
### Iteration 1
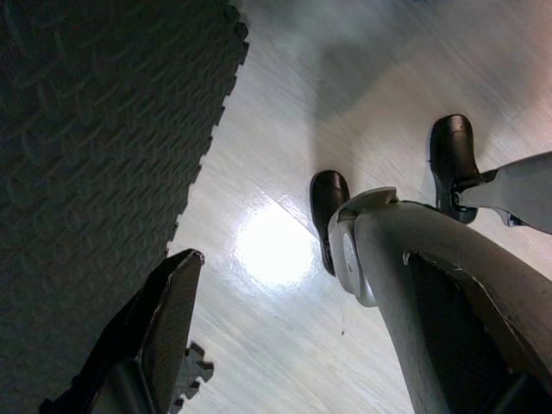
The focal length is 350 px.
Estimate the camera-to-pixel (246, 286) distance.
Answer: 67.6 centimeters
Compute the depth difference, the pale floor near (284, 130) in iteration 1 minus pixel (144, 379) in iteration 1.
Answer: 52.8 centimeters

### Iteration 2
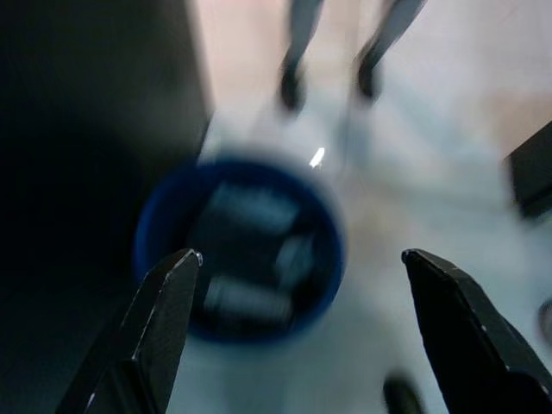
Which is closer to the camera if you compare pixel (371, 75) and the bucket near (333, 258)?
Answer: the bucket near (333, 258)
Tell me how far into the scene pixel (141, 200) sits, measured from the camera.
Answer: 58.4 centimeters
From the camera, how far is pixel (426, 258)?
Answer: 9.6 centimeters
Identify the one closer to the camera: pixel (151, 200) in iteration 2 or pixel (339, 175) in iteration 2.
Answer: pixel (151, 200) in iteration 2

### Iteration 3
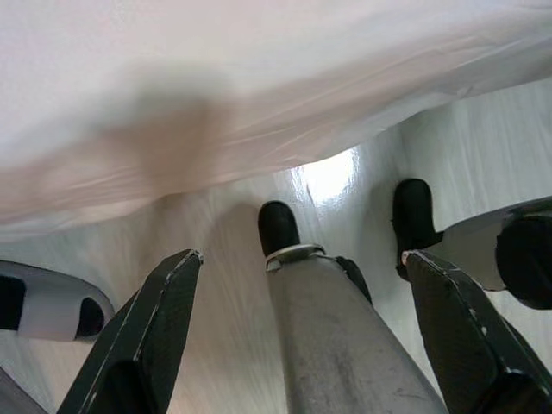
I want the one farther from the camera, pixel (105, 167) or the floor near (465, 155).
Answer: the floor near (465, 155)
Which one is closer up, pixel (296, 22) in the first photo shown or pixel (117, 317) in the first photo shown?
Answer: pixel (117, 317) in the first photo shown
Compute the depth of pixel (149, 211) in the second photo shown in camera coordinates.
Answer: 57.3 centimeters
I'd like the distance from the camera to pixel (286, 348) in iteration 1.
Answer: 70.2 centimeters
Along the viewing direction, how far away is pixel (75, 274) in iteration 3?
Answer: 62.5 centimeters
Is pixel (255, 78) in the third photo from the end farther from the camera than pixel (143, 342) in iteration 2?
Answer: yes
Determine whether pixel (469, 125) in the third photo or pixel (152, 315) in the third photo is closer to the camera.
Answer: pixel (152, 315) in the third photo
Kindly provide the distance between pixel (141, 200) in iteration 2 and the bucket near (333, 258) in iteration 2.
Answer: 33.7 centimeters
